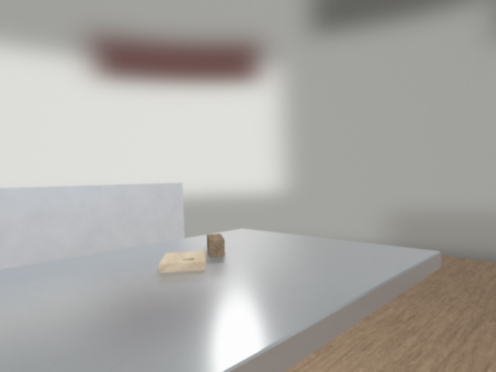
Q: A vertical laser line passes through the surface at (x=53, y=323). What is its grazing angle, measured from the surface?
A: 90°
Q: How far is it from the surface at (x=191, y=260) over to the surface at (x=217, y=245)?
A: 3.4 inches
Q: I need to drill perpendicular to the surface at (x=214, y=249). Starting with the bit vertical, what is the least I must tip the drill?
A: 90°
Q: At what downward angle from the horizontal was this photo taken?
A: 1°
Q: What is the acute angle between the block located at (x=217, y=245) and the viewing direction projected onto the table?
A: 11°
